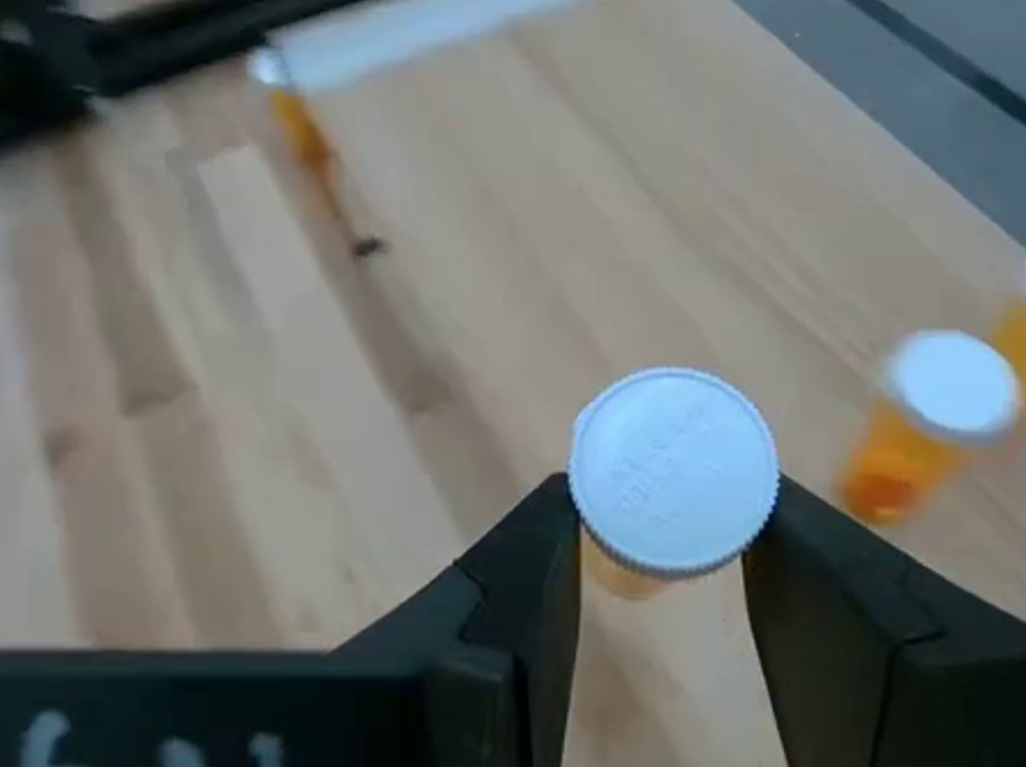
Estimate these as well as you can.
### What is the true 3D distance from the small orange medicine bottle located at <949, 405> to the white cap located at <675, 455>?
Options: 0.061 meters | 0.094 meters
0.094 meters

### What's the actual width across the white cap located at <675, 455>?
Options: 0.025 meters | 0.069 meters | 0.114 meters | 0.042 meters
0.025 meters

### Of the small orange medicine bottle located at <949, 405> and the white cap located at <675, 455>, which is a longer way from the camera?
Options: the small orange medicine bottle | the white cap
the small orange medicine bottle

